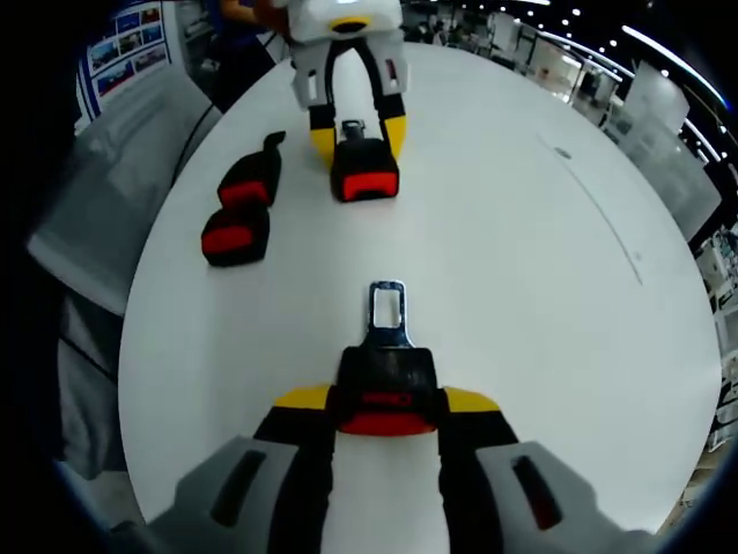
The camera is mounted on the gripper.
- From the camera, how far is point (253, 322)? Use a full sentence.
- Point (253, 322) has a depth from the camera of 15.0 centimeters.
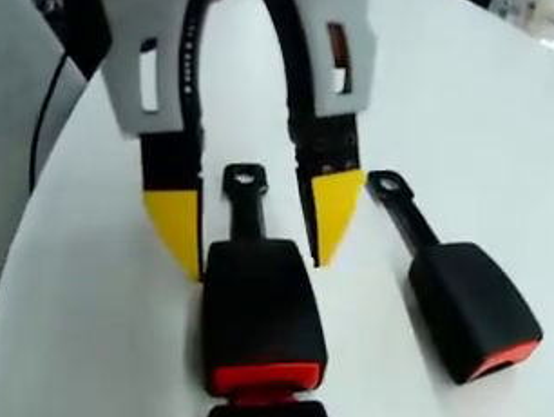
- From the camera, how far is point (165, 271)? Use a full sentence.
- Point (165, 271) has a depth from the camera of 19.6 centimeters.
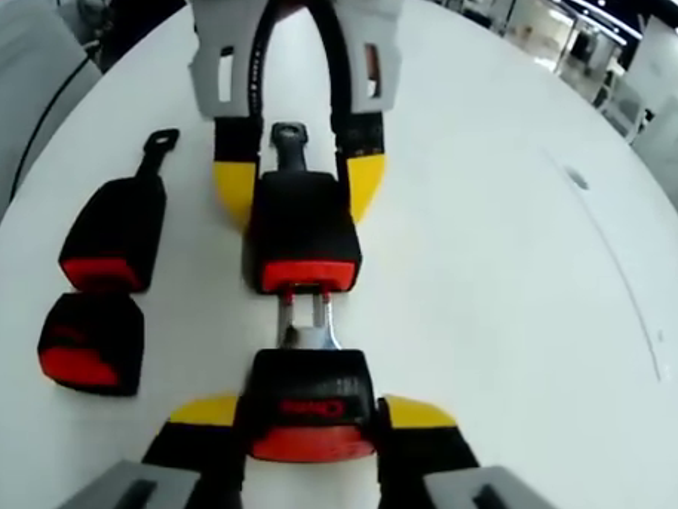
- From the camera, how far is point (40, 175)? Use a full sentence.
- Point (40, 175) has a depth from the camera of 17.9 centimeters.
